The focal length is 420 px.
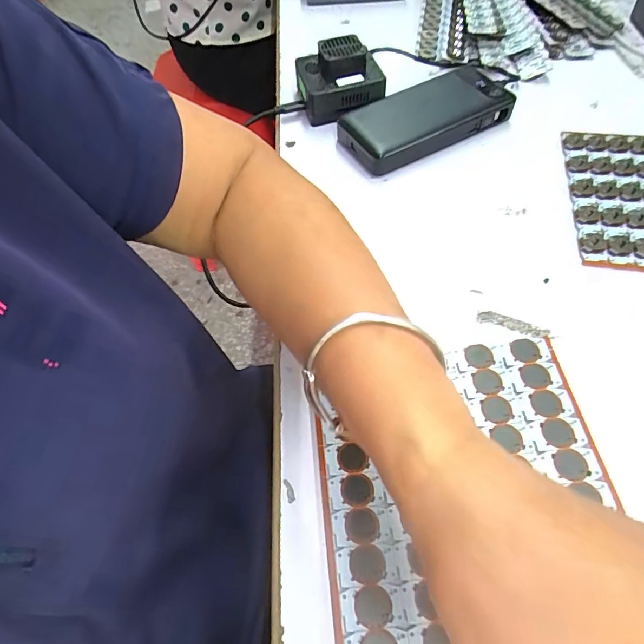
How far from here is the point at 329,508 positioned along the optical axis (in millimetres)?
230

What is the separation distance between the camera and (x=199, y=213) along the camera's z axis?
0.226 metres

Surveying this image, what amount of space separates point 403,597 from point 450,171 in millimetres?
332

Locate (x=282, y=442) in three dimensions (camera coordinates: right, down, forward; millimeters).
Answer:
(-24, 74, 256)

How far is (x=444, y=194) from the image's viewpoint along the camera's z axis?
374 millimetres

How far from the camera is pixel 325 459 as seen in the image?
9.69 inches

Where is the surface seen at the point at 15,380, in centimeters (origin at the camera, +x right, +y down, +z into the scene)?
(-11.5, 2.2, 15.6)

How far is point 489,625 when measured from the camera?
0.102 metres

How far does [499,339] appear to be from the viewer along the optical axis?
0.282m

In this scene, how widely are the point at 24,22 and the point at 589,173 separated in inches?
15.84

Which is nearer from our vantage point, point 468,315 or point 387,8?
point 468,315

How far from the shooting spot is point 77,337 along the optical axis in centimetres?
17.2

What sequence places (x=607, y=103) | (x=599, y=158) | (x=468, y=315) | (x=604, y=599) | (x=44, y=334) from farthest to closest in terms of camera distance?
(x=607, y=103) > (x=599, y=158) > (x=468, y=315) > (x=44, y=334) > (x=604, y=599)

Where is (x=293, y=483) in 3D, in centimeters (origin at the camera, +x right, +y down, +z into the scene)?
(-1.6, 9.4, 24.1)

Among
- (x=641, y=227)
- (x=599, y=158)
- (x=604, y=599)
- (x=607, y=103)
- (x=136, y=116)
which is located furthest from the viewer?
(x=607, y=103)

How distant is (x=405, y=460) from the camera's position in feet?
0.437

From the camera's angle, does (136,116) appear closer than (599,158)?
Yes

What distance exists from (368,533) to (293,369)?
10.7 centimetres

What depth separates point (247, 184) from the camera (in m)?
0.223

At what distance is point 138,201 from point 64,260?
46 mm

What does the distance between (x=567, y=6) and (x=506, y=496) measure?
62.8 cm

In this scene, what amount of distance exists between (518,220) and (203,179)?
258mm

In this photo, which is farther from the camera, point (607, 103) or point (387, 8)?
point (387, 8)
